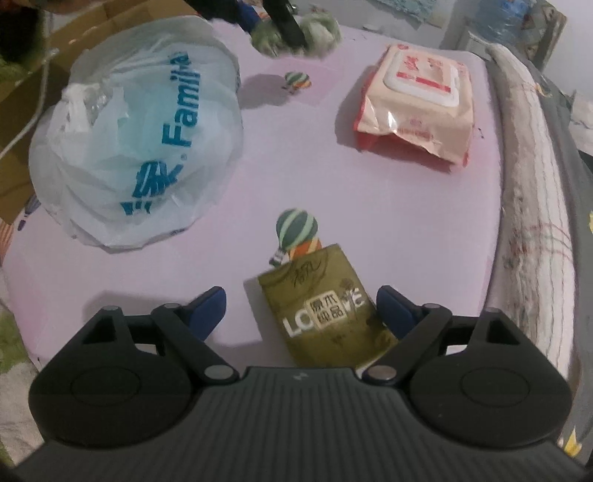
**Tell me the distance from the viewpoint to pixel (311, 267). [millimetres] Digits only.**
157

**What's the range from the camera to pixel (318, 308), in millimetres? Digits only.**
143

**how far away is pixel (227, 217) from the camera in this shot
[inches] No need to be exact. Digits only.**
8

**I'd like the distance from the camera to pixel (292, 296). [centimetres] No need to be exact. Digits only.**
15

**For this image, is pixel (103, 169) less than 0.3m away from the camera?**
yes

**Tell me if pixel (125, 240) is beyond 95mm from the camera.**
yes

